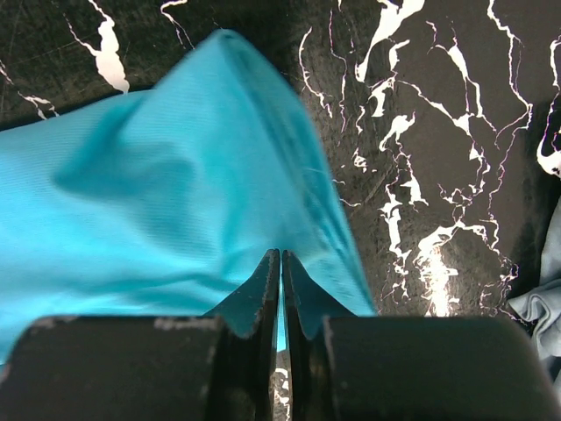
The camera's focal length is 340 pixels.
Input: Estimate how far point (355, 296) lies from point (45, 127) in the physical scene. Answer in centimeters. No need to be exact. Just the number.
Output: 19
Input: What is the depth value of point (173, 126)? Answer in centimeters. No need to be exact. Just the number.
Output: 16
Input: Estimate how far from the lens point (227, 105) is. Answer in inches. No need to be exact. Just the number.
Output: 6
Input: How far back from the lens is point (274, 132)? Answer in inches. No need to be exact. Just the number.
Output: 6
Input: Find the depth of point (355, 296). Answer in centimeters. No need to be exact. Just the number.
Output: 21
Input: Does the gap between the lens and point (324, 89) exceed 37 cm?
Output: No
